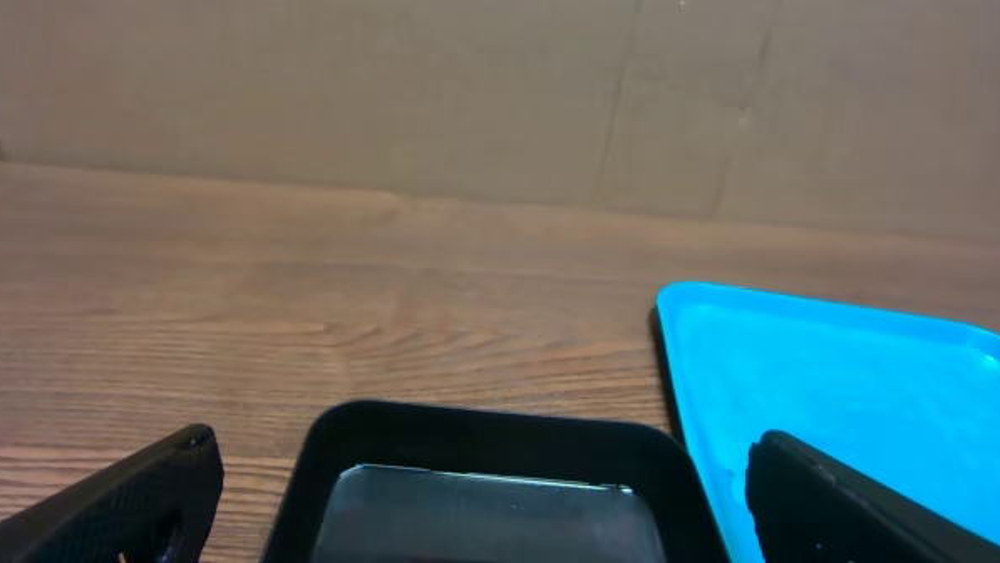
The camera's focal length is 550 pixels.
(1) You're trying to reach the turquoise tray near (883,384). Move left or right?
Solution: Right
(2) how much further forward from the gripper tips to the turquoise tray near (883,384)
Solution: Approximately 9.6 in
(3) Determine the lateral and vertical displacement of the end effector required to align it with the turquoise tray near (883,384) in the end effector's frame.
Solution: Right: 11.4 in, then down: 7.1 in
